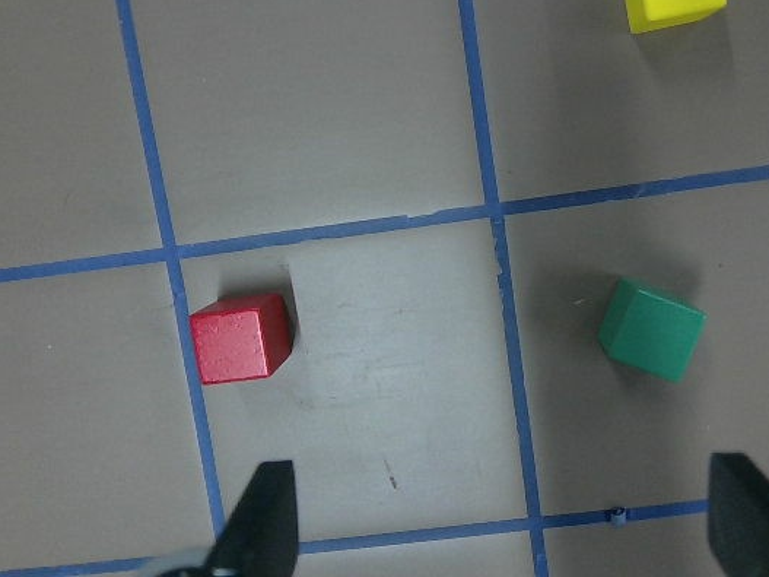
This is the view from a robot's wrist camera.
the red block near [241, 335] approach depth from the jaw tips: 29.2 cm
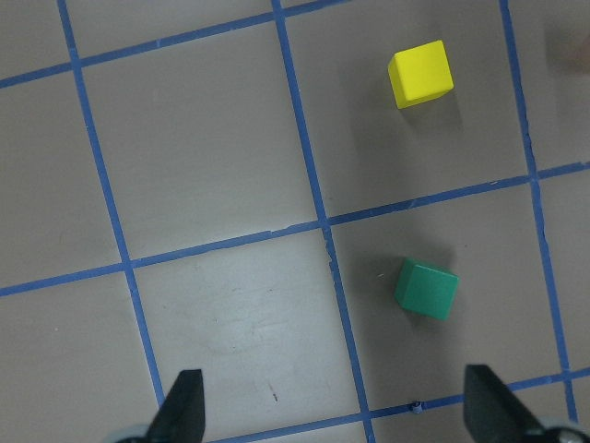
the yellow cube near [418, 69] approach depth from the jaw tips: 28.8 cm
